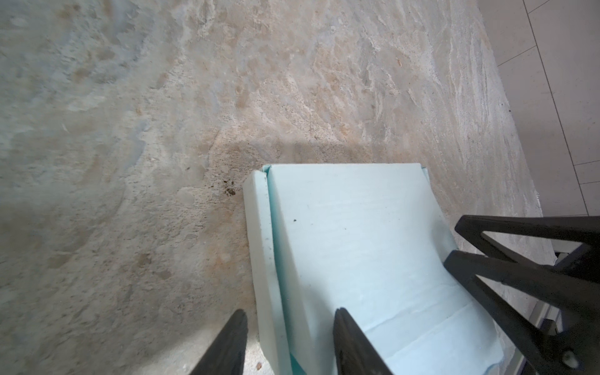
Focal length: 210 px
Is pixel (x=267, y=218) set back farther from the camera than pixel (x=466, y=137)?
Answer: No.
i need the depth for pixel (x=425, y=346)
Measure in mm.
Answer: 119
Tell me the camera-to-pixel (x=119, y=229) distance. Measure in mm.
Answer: 115
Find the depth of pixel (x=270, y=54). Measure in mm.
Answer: 177
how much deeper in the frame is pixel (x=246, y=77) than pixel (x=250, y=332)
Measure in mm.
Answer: 25
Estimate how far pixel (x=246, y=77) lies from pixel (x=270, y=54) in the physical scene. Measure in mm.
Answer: 34
